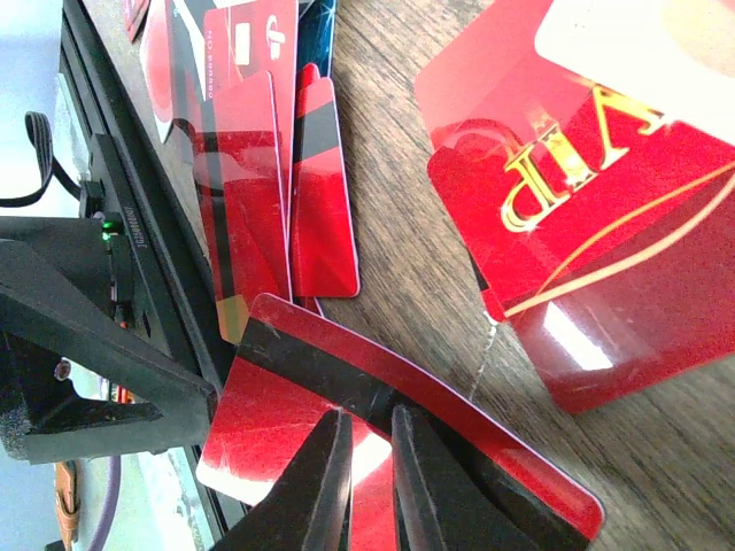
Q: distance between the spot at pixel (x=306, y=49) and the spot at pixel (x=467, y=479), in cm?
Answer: 10.7 cm
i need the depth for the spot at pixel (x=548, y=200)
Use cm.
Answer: 7.3 cm
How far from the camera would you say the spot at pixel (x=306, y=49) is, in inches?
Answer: 4.6 in
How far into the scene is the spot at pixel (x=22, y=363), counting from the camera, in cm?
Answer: 12.5 cm
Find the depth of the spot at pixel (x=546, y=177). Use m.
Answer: 0.073 m
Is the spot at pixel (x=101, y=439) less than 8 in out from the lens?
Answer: Yes
